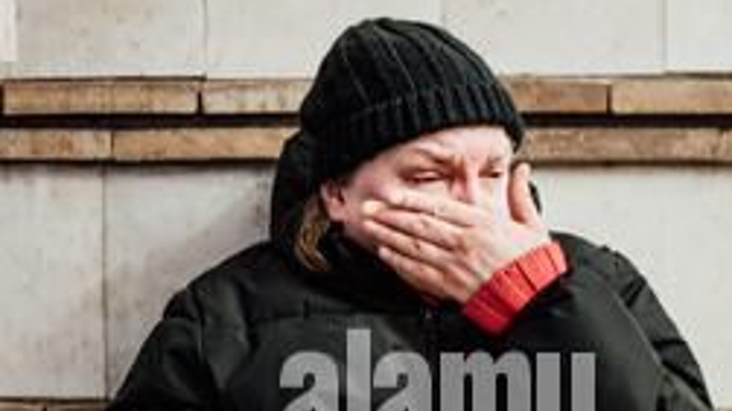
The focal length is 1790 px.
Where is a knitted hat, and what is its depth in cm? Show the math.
Pixel: (386, 103)
Opposite edges: (278, 161), (479, 56)
Size in the image = sqrt((479 - 278)^2 + (161 - 56)^2) = 227 px
Real size ≈ 22.4 cm
Depth = focal length * real size / size in the image = 1790 * 22.4 / 227 = 176.6 cm
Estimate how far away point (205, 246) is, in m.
2.12
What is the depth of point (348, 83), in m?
1.78
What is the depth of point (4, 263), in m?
2.14
